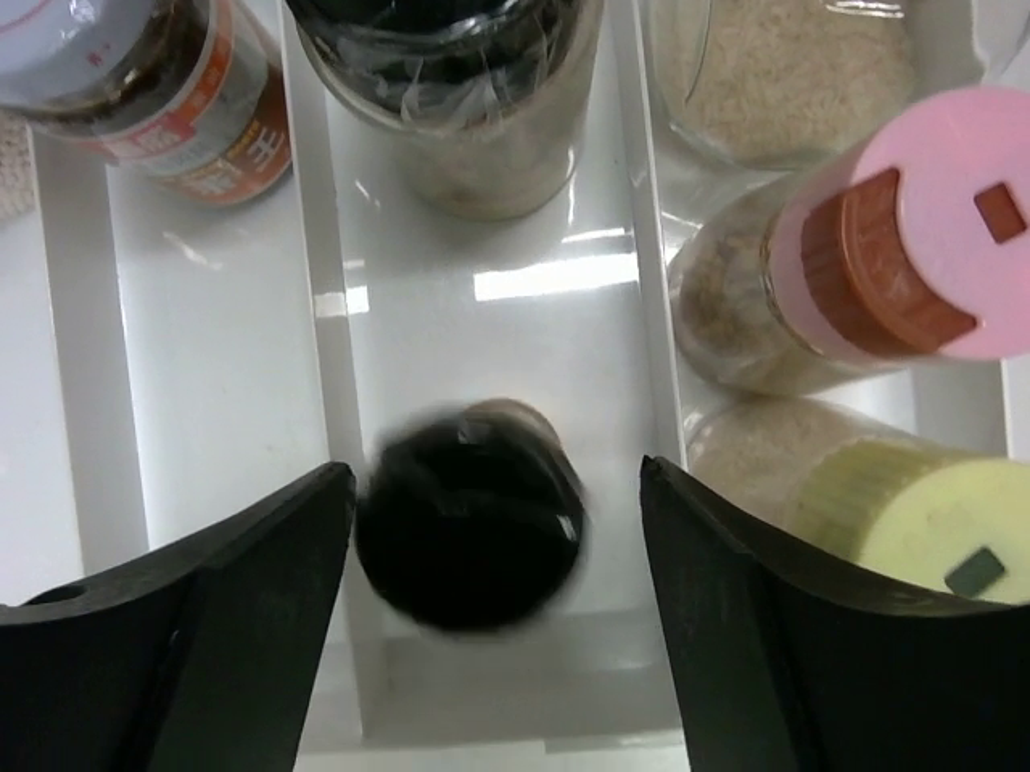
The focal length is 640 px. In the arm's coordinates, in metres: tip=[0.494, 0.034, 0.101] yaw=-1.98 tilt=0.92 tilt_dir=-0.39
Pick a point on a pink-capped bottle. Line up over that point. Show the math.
Pink-capped bottle: at (877, 261)
Spot straight below the gripper: (495, 472)
Offset right in the image ≈ 0.068 m
Offset up in the image ≈ 0.038 m
Image right, in the arm's axes = (cos(yaw), sin(yaw)) = (cos(-1.98), sin(-1.98)) = (-0.398, -0.917)
Image up, in the arm's axes = (-sin(yaw), cos(yaw)) = (0.917, -0.398)
Move = offset right · image right + offset up · image up = 0.068 · (-0.398, -0.917) + 0.038 · (0.917, -0.398) = (0.008, -0.077) m
New position = tip + move = (0.494, 0.034) + (0.008, -0.077) = (0.502, -0.043) m
Distance to move = √(0.008² + (-0.077)²) = 0.077 m
Lined up before moving (within 0.02 m)? 0.077 ≥ 0.02, so no
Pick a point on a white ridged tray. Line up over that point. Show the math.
White ridged tray: at (195, 354)
Spot straight below the gripper: (495, 472)
Offset right in the image ≈ -0.108 m
Offset up in the image ≈ 0.037 m
Image right, in the arm's axes = (cos(yaw), sin(yaw)) = (cos(-1.98), sin(-1.98)) = (-0.398, -0.917)
Image up, in the arm's axes = (-sin(yaw), cos(yaw)) = (0.917, -0.398)
Move = offset right · image right + offset up · image up = -0.108 · (-0.398, -0.917) + 0.037 · (0.917, -0.398) = (0.077, 0.084) m
New position = tip + move = (0.494, 0.034) + (0.077, 0.084) = (0.571, 0.118) m
Distance to move = √(0.077² + 0.084²) = 0.114 m
Lined up before moving (within 0.02 m)? 0.114 ≥ 0.02, so no
